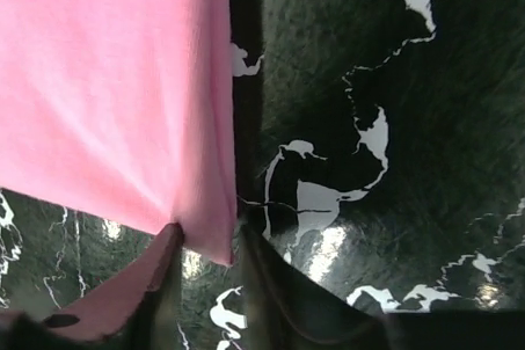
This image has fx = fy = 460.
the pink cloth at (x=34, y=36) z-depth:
0.13 m
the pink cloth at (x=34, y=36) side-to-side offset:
Left by 0.05 m
